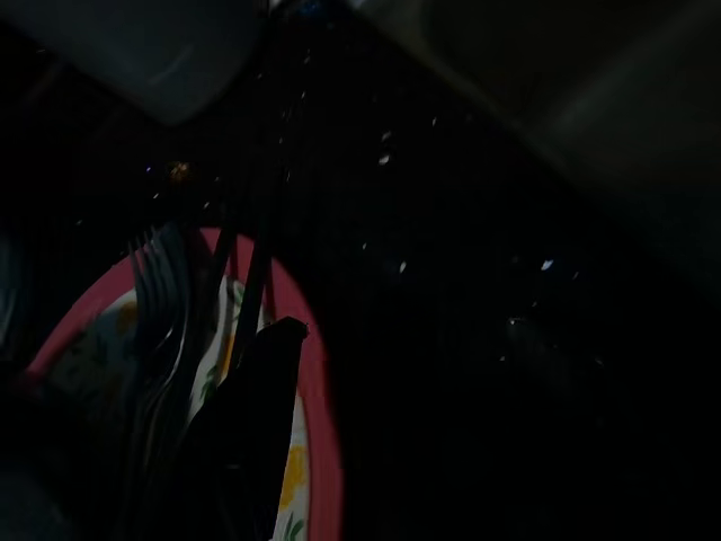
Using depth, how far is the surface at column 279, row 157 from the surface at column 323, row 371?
Roughly 0.12m in a straight line.
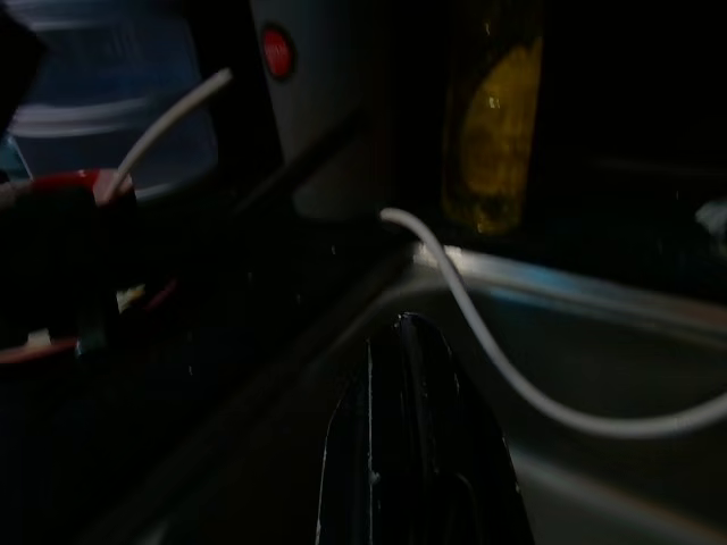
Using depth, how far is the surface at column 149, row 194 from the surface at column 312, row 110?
Roughly 0.24m in a straight line.
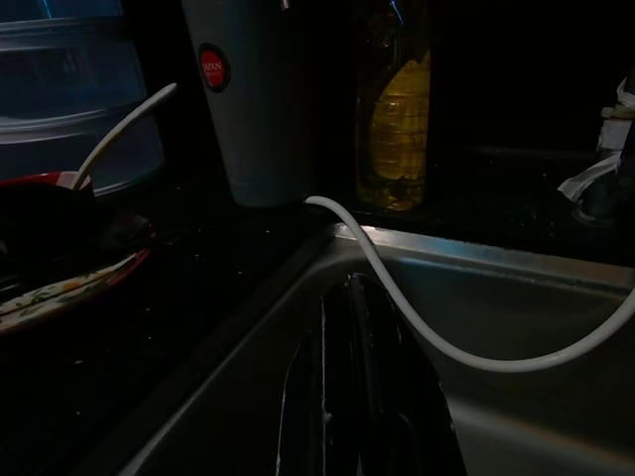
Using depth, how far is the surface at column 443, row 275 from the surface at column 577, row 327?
Roughly 0.12m in a straight line.
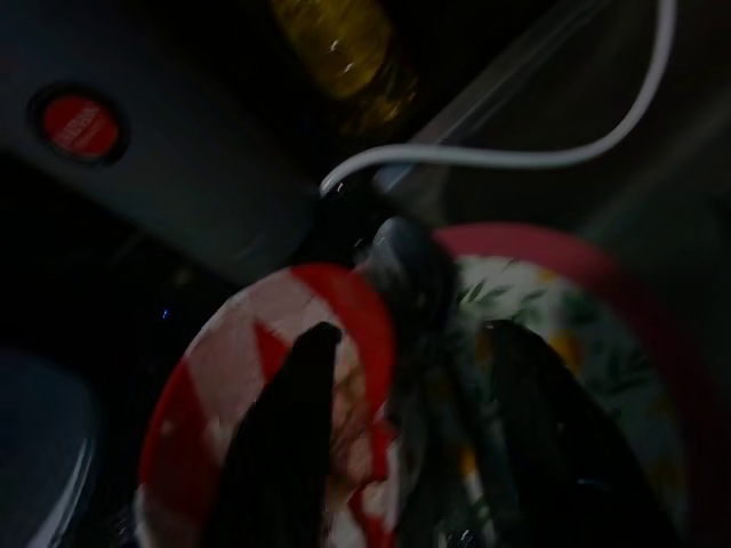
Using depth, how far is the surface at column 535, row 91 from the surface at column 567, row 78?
Roughly 0.03m in a straight line.
